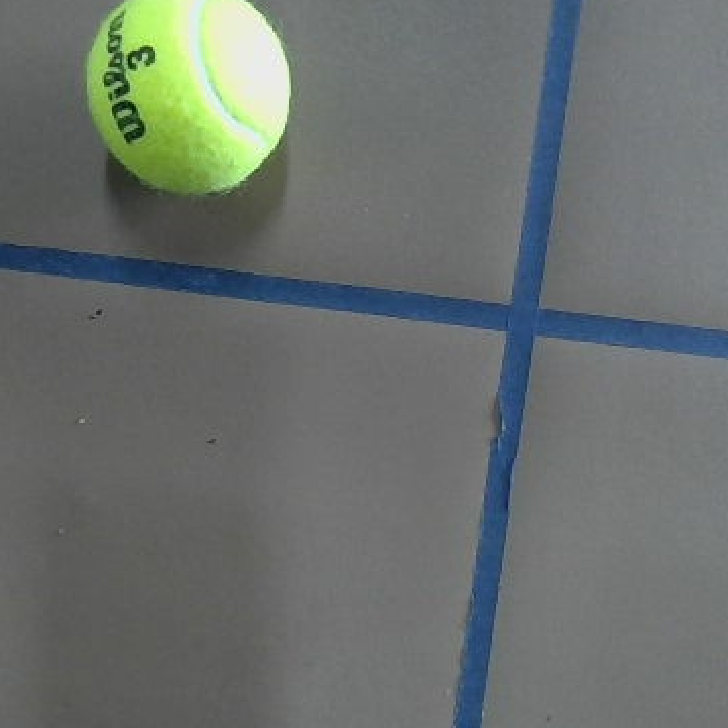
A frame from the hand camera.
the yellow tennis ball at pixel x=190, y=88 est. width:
6.4 cm.
